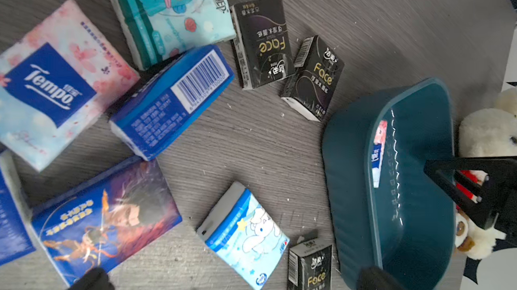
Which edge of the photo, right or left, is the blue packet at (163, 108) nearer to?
Left.
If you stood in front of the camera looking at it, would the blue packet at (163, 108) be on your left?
No.
